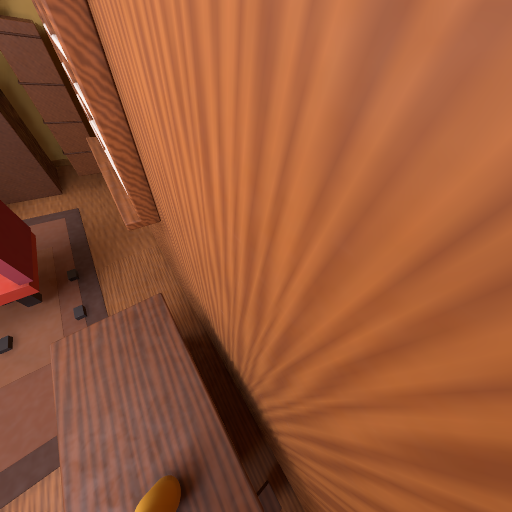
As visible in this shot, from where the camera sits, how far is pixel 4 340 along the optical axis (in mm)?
1272

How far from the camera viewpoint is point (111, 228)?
212.7 cm

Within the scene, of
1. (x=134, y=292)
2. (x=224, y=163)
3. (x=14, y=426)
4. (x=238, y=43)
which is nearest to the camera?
(x=238, y=43)

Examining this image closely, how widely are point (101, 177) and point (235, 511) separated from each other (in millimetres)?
3709

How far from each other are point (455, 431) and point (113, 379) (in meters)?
1.04

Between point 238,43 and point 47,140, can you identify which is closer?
point 238,43

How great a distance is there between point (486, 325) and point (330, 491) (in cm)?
67.6

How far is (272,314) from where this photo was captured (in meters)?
0.32

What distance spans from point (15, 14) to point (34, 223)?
211.9 centimetres

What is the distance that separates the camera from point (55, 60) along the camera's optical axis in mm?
2164

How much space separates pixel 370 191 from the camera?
0.395ft

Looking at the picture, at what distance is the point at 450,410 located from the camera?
0.14 metres

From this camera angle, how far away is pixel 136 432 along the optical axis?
668 millimetres

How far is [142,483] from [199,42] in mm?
1103

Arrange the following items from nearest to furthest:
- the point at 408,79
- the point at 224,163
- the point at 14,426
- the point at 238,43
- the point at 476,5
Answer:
the point at 476,5, the point at 408,79, the point at 238,43, the point at 224,163, the point at 14,426

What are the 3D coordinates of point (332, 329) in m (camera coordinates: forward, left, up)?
(0.207, -0.087, -0.084)

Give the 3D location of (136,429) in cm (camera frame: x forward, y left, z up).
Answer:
(67.2, 44.3, -64.3)

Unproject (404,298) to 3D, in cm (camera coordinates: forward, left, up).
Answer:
(13.0, -10.6, -3.0)

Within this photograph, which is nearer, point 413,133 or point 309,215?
point 413,133

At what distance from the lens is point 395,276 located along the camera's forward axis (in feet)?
0.42

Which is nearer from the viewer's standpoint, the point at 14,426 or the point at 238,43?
the point at 238,43

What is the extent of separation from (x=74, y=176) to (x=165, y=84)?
139.90 inches

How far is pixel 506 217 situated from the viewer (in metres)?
0.08
